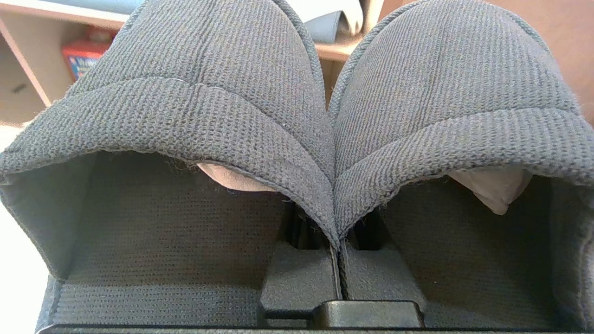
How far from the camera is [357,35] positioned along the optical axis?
62.9cm

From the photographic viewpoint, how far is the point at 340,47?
23.99 inches

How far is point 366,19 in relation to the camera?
62.9 cm

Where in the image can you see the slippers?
(297, 107)
